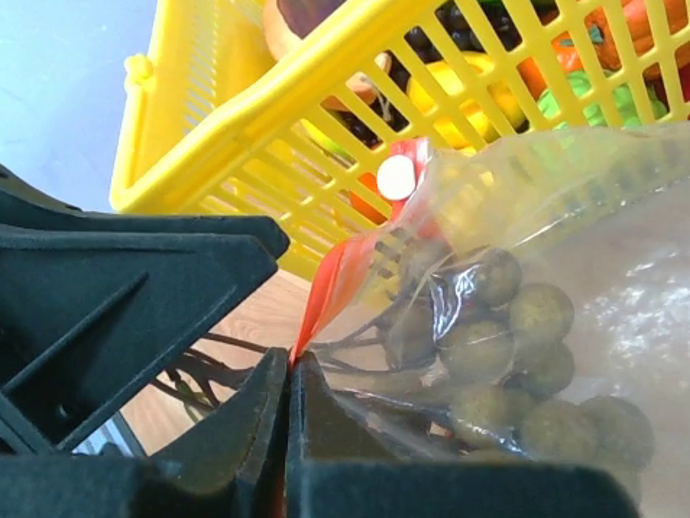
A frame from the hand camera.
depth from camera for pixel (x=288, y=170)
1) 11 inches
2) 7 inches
1
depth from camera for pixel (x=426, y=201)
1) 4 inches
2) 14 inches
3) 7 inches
3
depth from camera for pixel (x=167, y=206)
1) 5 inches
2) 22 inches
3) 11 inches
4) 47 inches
3
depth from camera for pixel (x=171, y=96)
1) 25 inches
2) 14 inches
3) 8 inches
2
